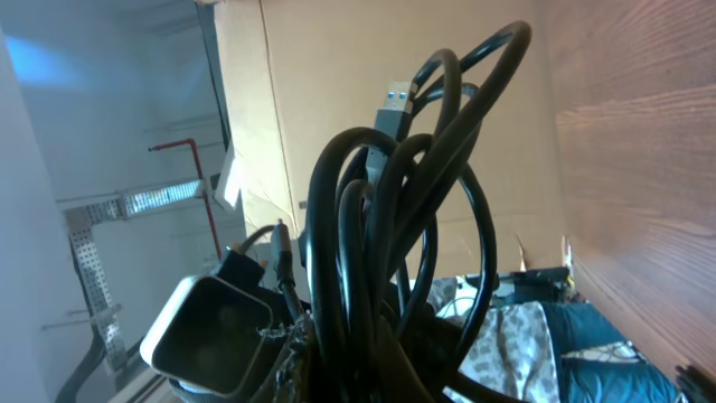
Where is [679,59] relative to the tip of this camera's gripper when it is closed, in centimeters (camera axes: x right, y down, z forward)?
(37.7, -19.7, 32.3)

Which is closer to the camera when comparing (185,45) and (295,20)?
(295,20)

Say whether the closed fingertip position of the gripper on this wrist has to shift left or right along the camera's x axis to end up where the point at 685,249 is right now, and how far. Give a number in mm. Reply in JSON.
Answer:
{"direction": "right", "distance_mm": 420}

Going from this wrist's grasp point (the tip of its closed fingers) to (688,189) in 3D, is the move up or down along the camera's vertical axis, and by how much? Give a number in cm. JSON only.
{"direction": "up", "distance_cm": 4.7}

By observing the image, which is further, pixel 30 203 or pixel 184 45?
pixel 184 45

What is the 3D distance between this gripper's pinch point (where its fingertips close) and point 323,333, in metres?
0.017

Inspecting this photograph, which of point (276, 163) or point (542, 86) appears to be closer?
point (542, 86)

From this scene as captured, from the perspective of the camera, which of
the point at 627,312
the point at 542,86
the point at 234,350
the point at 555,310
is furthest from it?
the point at 555,310

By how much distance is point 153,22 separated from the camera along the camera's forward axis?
10.500 feet

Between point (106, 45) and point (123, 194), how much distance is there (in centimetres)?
147.4

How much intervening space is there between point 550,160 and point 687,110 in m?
0.435

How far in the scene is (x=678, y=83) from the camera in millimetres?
426

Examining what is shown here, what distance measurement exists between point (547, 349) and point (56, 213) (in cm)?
227.7

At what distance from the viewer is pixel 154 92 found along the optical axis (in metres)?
3.271

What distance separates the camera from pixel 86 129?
255.2 centimetres

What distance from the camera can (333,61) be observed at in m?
0.905

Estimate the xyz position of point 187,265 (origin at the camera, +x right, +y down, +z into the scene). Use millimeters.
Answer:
(-1465, 580, 3166)

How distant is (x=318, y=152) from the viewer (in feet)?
3.091

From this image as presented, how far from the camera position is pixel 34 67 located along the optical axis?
7.526 ft

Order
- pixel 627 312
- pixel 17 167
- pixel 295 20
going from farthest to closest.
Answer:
pixel 17 167 → pixel 295 20 → pixel 627 312

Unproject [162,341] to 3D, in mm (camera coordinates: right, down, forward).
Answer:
(-80, 59, 149)

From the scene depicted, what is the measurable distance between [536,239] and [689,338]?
0.406m

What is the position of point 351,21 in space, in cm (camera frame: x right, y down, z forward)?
(-0.8, -43.4, 88.4)

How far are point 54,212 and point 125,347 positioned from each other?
896 millimetres

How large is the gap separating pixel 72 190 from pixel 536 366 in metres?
2.802

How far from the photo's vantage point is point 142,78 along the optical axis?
3.162 meters

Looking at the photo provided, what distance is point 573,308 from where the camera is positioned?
1.330 m
